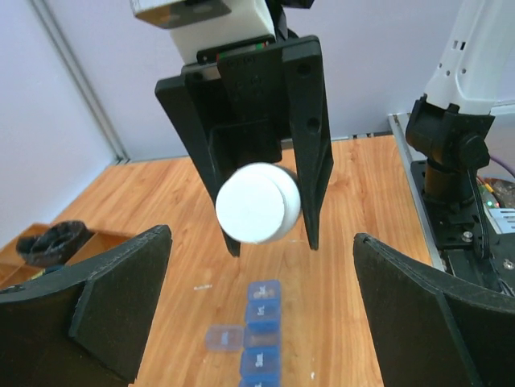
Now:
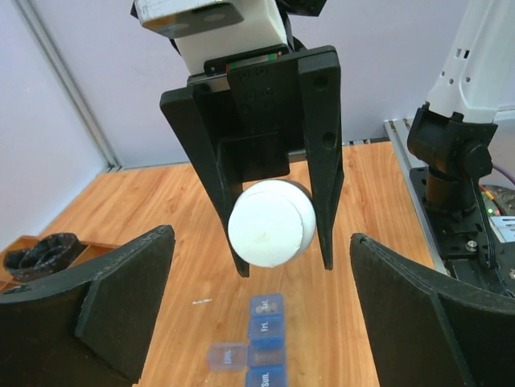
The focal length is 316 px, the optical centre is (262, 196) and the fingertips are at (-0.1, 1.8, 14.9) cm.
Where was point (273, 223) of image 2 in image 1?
[258, 201]
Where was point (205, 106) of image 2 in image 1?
[198, 94]
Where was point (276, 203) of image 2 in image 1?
[261, 182]
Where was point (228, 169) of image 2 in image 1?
[220, 154]
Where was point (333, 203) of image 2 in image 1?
[320, 187]
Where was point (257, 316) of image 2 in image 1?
[255, 300]
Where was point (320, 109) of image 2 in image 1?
[305, 95]
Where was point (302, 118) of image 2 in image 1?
[291, 105]
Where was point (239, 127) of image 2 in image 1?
[231, 115]
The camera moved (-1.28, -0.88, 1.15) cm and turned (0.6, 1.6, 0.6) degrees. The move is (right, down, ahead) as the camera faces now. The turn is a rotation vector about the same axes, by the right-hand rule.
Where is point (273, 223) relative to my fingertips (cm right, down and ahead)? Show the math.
In image 1: (258, 201)
Lens distortion: small
With the camera's turn undone = (258, 201) rotated by (-0.6, -1.6, -0.6) degrees = (249, 204)
Parallax in x = 249 − 273 = -24 px
Pixels from centre = 249 − 262 = -13 px
Depth = (focal length × move right − pixels from centre × move ahead) ÷ parallax = (316 × (-1.28) − (-13) × 1.15) ÷ (-24) = (-404.48 − (-14.95)) ÷ (-24) = -389.53 ÷ (-24) = 16.2 cm
Right of the camera = (x − centre x) × depth ÷ focal length = (273 − 262) × 16.2 ÷ 316 = 0.6 cm
Down from the camera = (y − centre y) × depth ÷ focal length = (223 − 196) × 16.2 ÷ 316 = 1.4 cm
Offset = (right, down, depth) − fingertips = (0.6, 1.4, 16.2) − (-0.1, 1.8, 14.9) = (0.7, -0.4, 1.3) cm
Is that point where the fingertips would close? maybe
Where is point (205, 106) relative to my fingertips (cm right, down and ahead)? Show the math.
In image 1: (198, 94)
Lens distortion: small
With the camera's turn undone = (198, 94) rotated by (-0.6, -1.6, -0.6) degrees = (188, 98)
Parallax in x = 188 − 205 = -17 px
Pixels from centre = 188 − 262 = -74 px
Depth = (focal length × move right − pixels from centre × move ahead) ÷ parallax = (316 × (-1.28) − (-74) × 1.15) ÷ (-17) = (-404.48 − (-85.1)) ÷ (-17) = -319.38 ÷ (-17) = 18.8 cm
Right of the camera = (x − centre x) × depth ÷ focal length = (205 − 262) × 18.8 ÷ 316 = -3.4 cm
Down from the camera = (y − centre y) × depth ÷ focal length = (106 − 196) × 18.8 ÷ 316 = -5.4 cm
Offset = (right, down, depth) − fingertips = (-3.4, -5.4, 18.8) − (-0.1, 1.8, 14.9) = (-3.3, -7.2, 3.9) cm
Is that point where the fingertips would close? no
